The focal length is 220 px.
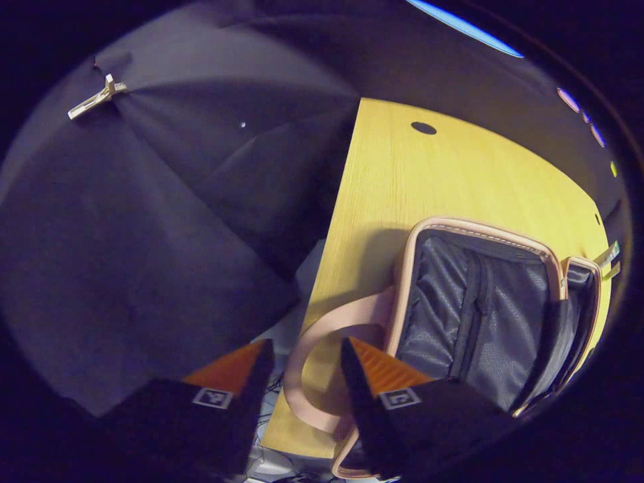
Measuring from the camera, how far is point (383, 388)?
0.231 ft

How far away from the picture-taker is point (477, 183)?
0.812ft

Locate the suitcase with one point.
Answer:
(483,302)

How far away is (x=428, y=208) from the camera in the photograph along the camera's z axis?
0.789ft

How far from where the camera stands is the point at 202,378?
68mm

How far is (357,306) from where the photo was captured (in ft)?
0.516

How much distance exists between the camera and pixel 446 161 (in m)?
0.269

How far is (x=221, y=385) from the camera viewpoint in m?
0.066
